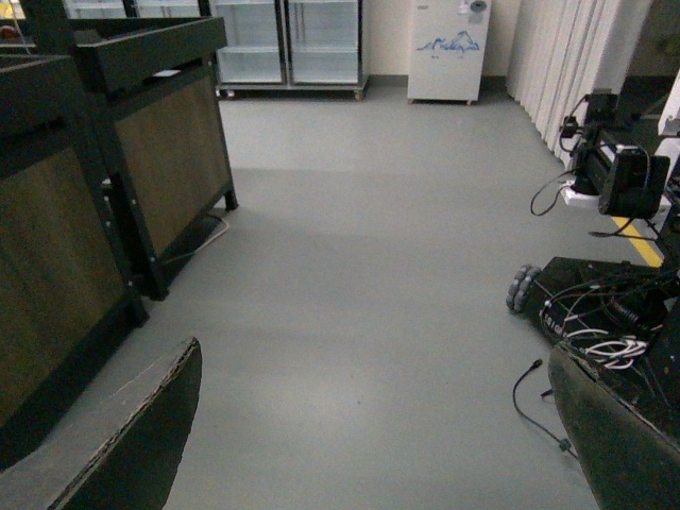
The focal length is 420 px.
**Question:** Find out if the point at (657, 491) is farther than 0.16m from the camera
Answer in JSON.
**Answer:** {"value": false}

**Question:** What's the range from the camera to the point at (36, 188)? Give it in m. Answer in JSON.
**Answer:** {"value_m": 0.902}

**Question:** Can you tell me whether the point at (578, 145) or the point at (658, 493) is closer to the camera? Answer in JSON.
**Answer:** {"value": "point at (658, 493)"}

